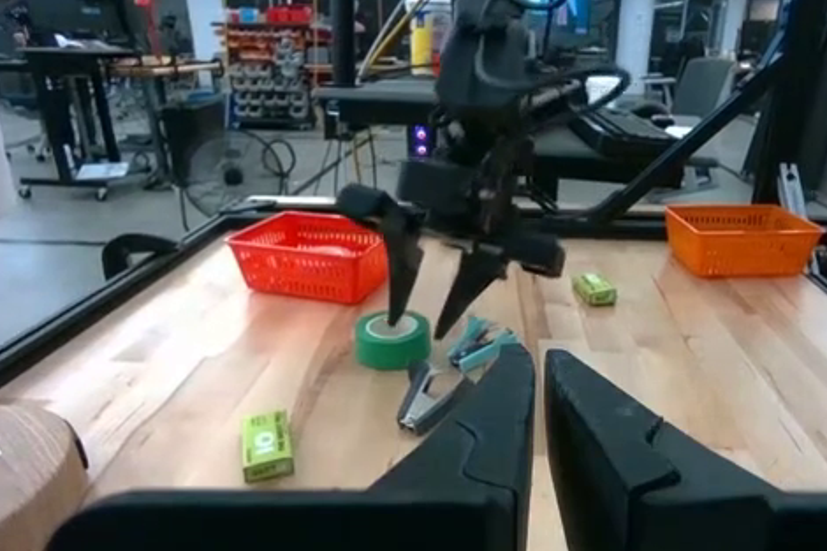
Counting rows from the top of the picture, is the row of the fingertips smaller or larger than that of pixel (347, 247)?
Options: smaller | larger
larger
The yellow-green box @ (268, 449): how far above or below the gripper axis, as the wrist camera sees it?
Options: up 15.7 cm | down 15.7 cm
down 15.7 cm
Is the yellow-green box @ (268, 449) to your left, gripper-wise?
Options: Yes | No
Yes
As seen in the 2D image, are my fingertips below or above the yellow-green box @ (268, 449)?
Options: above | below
above
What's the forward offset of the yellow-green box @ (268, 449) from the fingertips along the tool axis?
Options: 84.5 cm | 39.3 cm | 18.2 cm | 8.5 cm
18.2 cm
